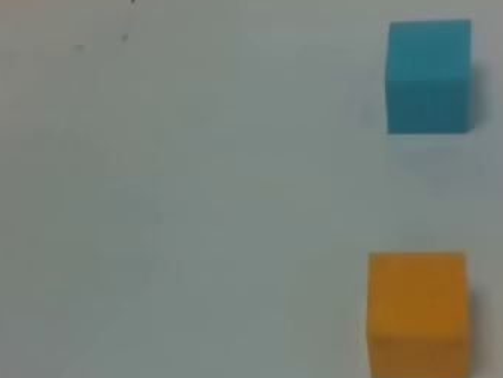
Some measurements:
In a Cartesian frame with y pointing up over the image, would subtracting the y of the blue cube at pixel (429, 72) from the y of the orange cube at pixel (415, 315) give a positive or negative number? negative
Which half of the picture (left or right) would you mask so that the orange cube at pixel (415, 315) stays visible? left
Where would the blue cube at pixel (429, 72) land, bottom or top, once the image is given a quarter-turn counterclockwise? top
